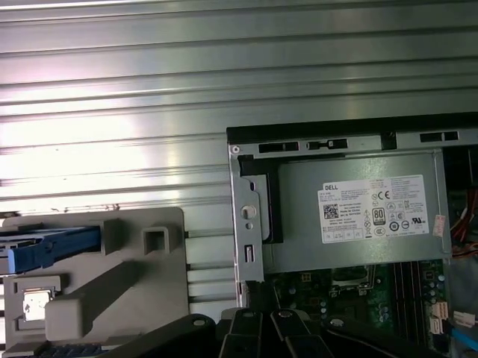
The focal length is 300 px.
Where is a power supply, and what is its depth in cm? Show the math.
Pixel: (358, 212)
Opposite edges: (281, 215), (446, 201)
Apparent size = sqrt((446 - 281)**2 + (215 - 201)**2) = 166 px
Real size ~ 12.0 cm
Depth = focal length * real size / apparent size = 300 * 12.0 / 166 = 21.7 cm
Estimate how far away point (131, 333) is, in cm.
35.2
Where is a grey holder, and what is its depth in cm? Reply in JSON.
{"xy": [142, 276], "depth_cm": 35.5}
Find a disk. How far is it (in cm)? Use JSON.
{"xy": [51, 248], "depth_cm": 23.5}
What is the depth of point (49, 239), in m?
0.235
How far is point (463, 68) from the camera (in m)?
0.381
